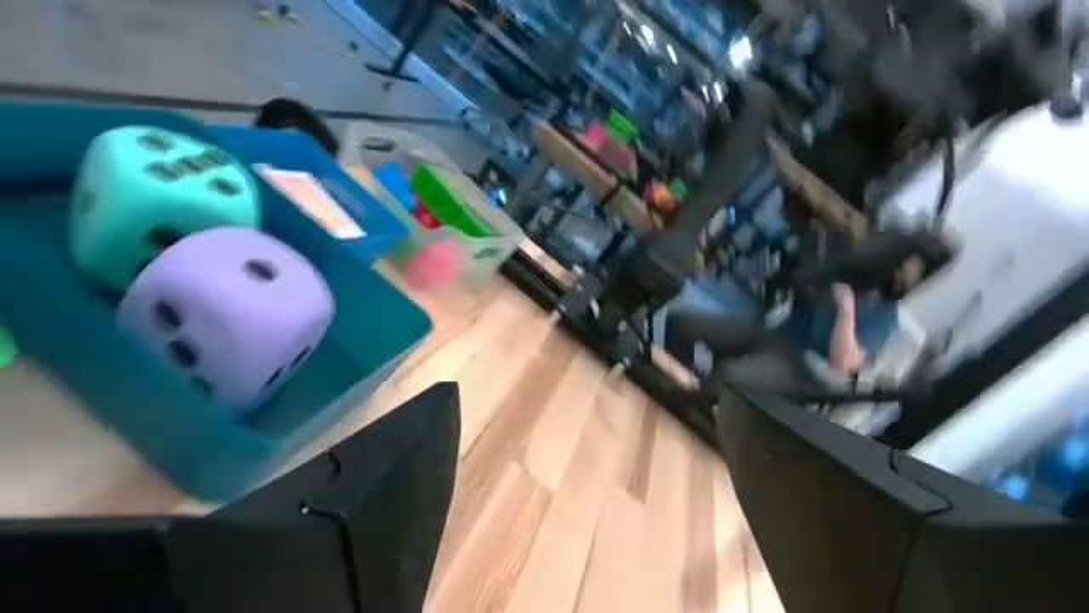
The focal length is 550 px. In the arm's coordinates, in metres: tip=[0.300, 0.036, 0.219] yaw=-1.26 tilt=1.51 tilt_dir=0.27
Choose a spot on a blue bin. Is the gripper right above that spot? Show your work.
Blue bin: pixel (213, 452)
Spot straight below the gripper: below the picture
Offset right in the picture ~ -0.080 m
Offset up in the picture ~ 0.117 m
Picture right, in the arm's axes = (cos(yaw), sin(yaw)) = (cos(-1.26), sin(-1.26)) = (0.306, -0.952)
Picture up, in the arm's axes = (-sin(yaw), cos(yaw)) = (0.952, 0.306)
Move = offset right * picture right + offset up * picture up = -0.080 * (0.306, -0.952) + 0.117 * (0.952, 0.306) = (0.087, 0.112) m
New position = tip + move = (0.300, 0.036) + (0.087, 0.112) = (0.387, 0.148) m
Distance to move = sqrt(0.087**2 + 0.112**2) = 0.142 m
Lined up (within 0.02 m)? 0.142 >= 0.02, so no
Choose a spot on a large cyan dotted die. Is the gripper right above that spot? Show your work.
Large cyan dotted die: pixel (164, 188)
Spot straight below the gripper: below the picture
Offset right in the picture ~ -0.186 m
Offset up in the picture ~ 0.214 m
Picture right, in the arm's axes = (cos(yaw), sin(yaw)) = (cos(-1.26), sin(-1.26)) = (0.306, -0.952)
Picture up, in the arm's axes = (-sin(yaw), cos(yaw)) = (0.952, 0.306)
Move = offset right * picture right + offset up * picture up = -0.186 * (0.306, -0.952) + 0.214 * (0.952, 0.306) = (0.147, 0.243) m
New position = tip + move = (0.300, 0.036) + (0.147, 0.243) = (0.447, 0.279) m
Distance to move = sqrt(0.147**2 + 0.243**2) = 0.284 m
Lined up (within 0.02 m)? 0.284 >= 0.02, so no
